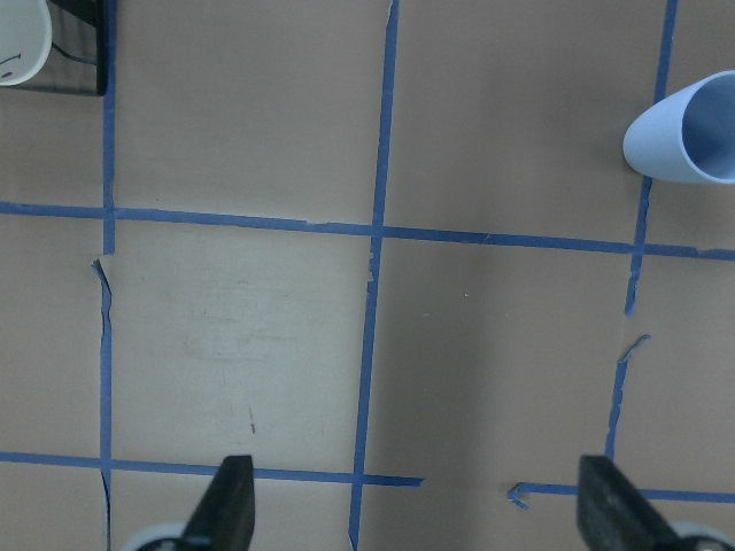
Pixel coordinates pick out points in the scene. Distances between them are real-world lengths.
- est. distance the point at (x=355, y=362) to the point at (x=404, y=162): 18.8 cm
- depth to the point at (x=404, y=162): 47.3 cm
- the point at (x=516, y=348) depth (from camera): 49.7 cm
